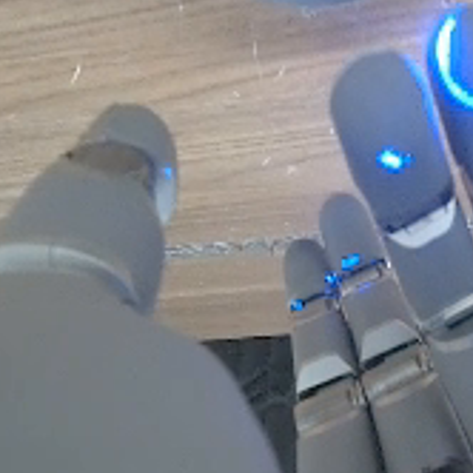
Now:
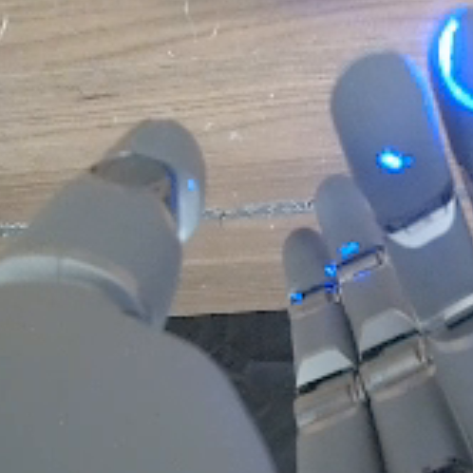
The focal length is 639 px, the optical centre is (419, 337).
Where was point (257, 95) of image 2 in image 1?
[318, 130]
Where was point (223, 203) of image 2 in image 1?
[275, 233]
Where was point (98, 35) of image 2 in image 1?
[167, 78]
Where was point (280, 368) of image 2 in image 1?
hidden
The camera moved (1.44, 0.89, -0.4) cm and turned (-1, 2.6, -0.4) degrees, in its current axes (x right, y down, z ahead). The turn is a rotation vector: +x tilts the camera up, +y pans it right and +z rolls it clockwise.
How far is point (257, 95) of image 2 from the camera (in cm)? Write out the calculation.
Match in image 1: (318, 130)
Lens distortion: small, but non-square pixels can throw off triangulation
Depth ~ 27.5 cm
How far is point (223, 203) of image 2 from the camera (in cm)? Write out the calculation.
Match in image 1: (275, 233)
Lens distortion: small, but non-square pixels can throw off triangulation
Depth ~ 38.3 cm
